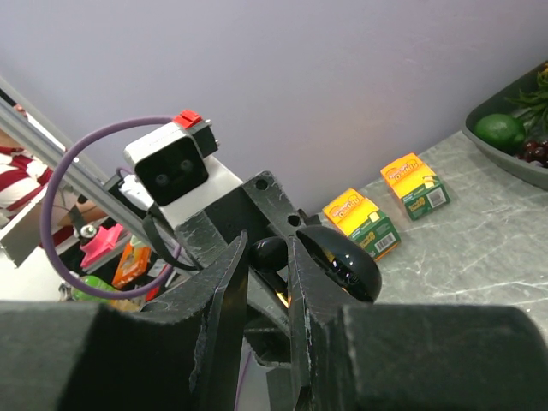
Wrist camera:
1. how far between point (196, 259) and point (245, 192)
(in inches) Format: JSON
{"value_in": 2.1}
2. Tell me how far into the scene point (396, 382) sits, measured from the camera. (in inches) Format: JSON
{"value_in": 1.2}
3. What's the camera's distance to point (245, 192), in inches? Format: JSON
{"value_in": 8.7}
4. How far would I have to move to get from point (32, 276) to point (396, 382) in a straight line, in inches? Format: JSON
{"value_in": 101.1}
5. how far is it point (511, 196) to point (26, 381)
(in inches) Format: JSON
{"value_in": 24.5}
